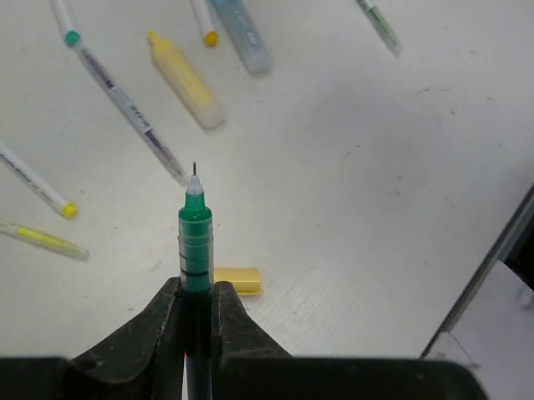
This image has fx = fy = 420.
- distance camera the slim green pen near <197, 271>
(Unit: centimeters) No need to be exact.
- 12cm
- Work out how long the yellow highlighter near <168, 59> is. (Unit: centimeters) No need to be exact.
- 10cm
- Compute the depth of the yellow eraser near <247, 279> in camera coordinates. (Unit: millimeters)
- 315mm
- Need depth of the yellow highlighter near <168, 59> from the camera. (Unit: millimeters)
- 357mm
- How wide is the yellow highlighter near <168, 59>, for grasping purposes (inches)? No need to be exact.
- 1in
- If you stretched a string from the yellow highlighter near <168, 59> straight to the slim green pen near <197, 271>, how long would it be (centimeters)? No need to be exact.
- 29cm
